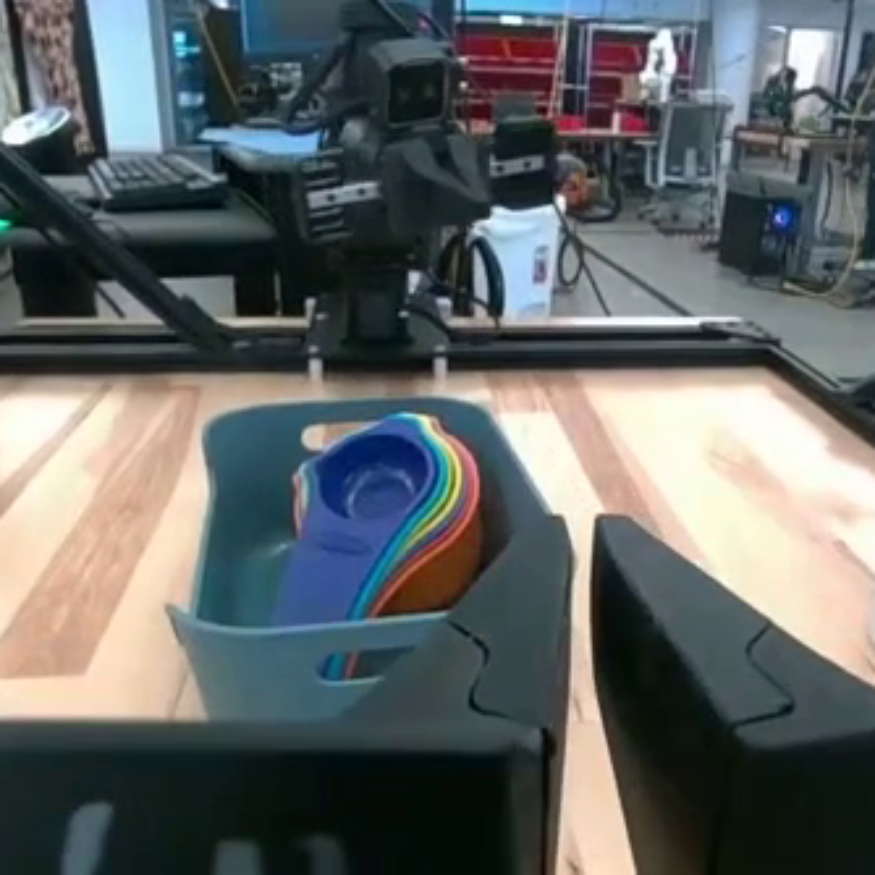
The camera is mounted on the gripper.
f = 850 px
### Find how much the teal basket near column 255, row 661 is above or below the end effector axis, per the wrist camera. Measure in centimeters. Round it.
Down by 10 centimeters.

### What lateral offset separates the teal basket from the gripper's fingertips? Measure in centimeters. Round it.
Left by 8 centimeters.

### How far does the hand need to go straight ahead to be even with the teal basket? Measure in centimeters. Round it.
Approx. 12 centimeters.

